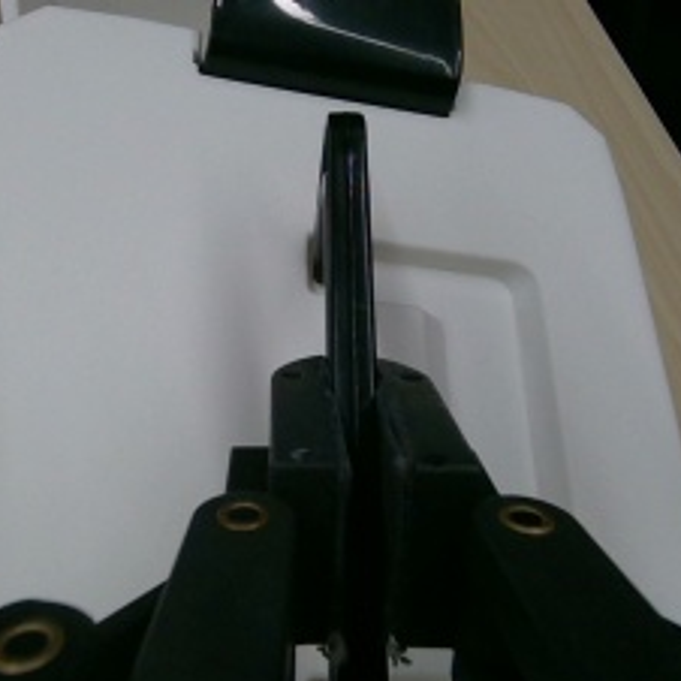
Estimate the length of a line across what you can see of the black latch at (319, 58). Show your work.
Physical size: about 7.1 cm
Opposite edges: (197, 58), (462, 58)
Size in pixels = 462 - 197 = 265 px
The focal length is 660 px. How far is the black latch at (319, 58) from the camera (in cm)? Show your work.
Depth = focal length * physical size / size in pixels = 660 * 7.1 / 265 = 17.7 cm
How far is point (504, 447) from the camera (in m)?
0.148
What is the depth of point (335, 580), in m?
0.078
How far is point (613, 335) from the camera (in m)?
0.165
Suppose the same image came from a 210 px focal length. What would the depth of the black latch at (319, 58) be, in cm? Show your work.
Depth = focal length * physical size / size in pixels = 210 * 7.1 / 265 = 5.6 cm
